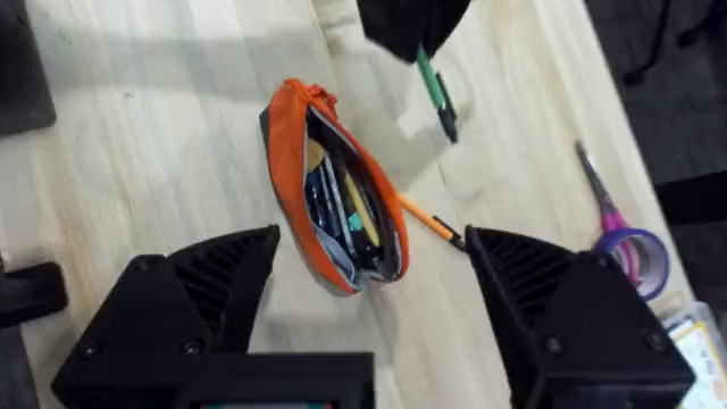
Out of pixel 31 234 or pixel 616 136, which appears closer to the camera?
pixel 31 234

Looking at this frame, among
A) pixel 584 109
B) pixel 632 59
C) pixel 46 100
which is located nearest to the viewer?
pixel 46 100

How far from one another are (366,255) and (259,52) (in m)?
0.26

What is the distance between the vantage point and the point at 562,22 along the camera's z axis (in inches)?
23.70

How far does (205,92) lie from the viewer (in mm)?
449

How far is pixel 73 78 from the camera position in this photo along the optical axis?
416 mm

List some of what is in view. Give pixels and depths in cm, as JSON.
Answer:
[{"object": "pouch", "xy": [289, 148], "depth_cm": 39.5}]

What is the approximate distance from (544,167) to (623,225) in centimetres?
13.3

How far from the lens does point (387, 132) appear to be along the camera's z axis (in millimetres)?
500

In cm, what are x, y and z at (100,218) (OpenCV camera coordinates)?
(-26.1, 2.0, 40.4)

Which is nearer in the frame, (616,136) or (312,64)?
(312,64)

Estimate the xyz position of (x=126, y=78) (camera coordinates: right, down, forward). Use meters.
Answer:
(-0.250, -0.124, 0.429)

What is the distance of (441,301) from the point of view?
1.594ft

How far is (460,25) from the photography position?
552mm

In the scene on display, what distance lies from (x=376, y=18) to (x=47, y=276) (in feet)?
1.19

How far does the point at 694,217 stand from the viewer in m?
1.35

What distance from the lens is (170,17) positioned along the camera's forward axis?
0.45 m

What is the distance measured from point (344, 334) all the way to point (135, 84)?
0.34 metres
